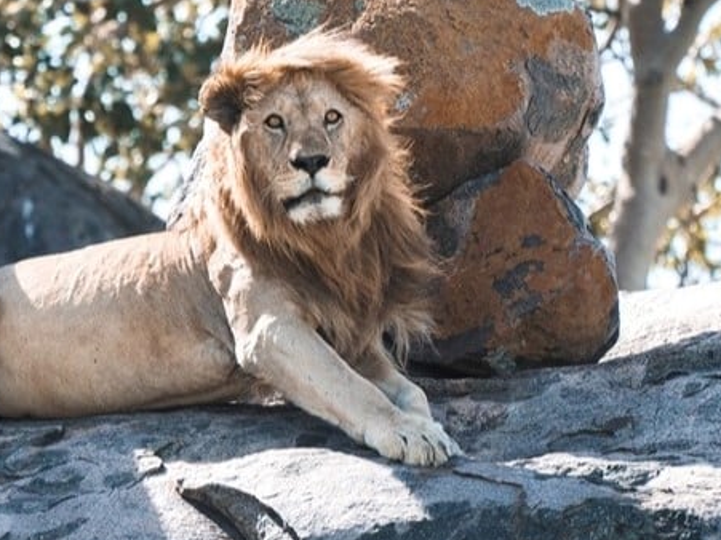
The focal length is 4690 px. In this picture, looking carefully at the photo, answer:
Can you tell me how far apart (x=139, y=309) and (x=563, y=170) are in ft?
7.80

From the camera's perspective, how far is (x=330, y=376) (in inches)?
561

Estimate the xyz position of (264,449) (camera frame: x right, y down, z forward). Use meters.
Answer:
(-0.29, 0.55, 14.35)

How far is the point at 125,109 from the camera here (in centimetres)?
3049

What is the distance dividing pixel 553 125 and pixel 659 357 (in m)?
1.60

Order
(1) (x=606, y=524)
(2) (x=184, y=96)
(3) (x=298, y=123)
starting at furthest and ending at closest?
1. (2) (x=184, y=96)
2. (3) (x=298, y=123)
3. (1) (x=606, y=524)

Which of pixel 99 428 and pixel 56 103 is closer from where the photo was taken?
pixel 99 428

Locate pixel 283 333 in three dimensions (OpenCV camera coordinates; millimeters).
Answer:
(-240, 198, 14672)

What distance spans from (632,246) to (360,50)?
1424 centimetres

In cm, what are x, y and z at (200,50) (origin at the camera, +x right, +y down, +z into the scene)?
(-101, -139, 2952)

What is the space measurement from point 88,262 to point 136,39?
1447 centimetres

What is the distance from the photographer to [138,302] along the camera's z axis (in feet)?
51.9

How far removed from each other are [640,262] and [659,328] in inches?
499

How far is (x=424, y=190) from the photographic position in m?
16.6

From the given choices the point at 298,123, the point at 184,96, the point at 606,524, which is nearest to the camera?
the point at 606,524

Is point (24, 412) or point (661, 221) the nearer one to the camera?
point (24, 412)

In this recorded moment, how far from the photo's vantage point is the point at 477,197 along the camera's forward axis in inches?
643

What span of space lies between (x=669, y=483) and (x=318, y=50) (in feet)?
9.40

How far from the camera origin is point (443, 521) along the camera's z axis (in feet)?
41.3

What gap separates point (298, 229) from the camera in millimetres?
15045

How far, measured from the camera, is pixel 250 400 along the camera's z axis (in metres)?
16.1

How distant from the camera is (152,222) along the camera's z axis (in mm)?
29731

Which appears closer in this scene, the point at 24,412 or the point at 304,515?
the point at 304,515
